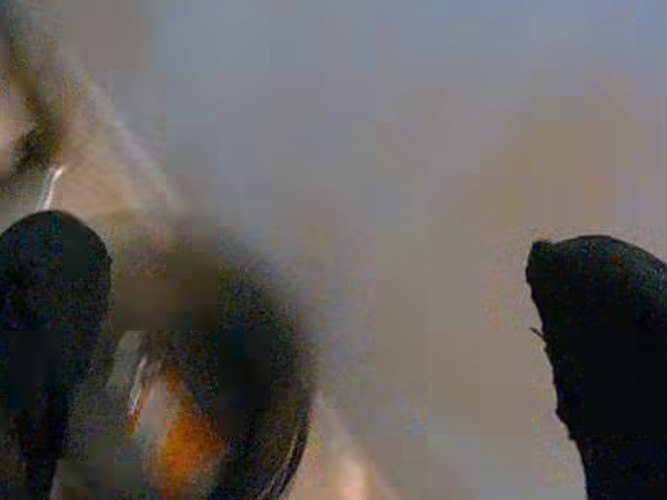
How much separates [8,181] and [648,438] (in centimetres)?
76.3

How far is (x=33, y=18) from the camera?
0.623m

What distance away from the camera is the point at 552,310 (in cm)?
9.9

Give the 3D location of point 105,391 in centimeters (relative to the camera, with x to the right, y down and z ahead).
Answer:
(-22.2, 13.8, 63.8)

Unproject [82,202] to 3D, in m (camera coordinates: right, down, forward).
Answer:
(-0.288, -0.054, 0.736)

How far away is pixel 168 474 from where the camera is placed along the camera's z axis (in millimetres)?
605

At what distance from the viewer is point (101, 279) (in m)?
0.093

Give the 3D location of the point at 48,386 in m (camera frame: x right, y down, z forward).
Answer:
(-0.033, 0.016, 0.075)

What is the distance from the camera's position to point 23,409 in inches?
2.71

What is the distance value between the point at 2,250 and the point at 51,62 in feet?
2.201

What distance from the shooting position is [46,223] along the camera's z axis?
85mm

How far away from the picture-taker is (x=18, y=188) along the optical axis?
0.720 meters

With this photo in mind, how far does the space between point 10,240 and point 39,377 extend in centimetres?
1.9

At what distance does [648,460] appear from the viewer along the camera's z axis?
0.081 meters

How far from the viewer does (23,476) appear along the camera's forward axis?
6.9 cm

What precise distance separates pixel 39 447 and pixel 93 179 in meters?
0.715
